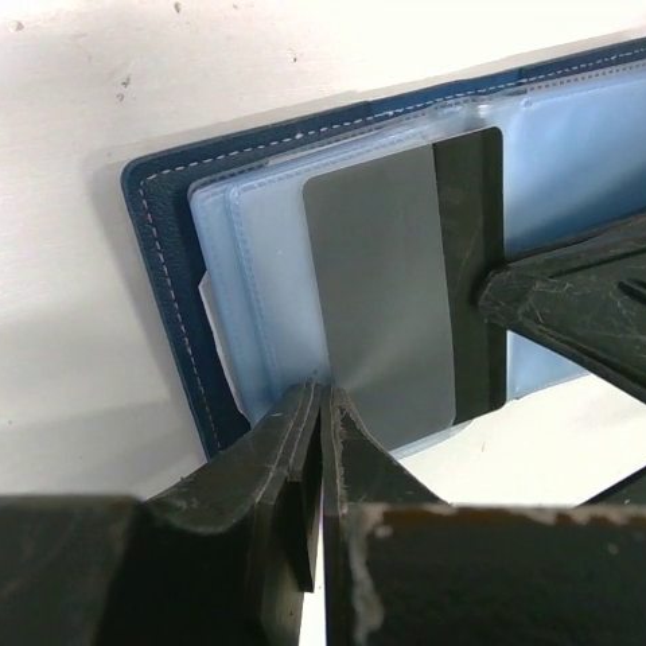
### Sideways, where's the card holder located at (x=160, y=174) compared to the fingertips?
31 mm to the left

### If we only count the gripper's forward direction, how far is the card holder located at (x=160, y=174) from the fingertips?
16 mm

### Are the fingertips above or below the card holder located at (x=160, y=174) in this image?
below

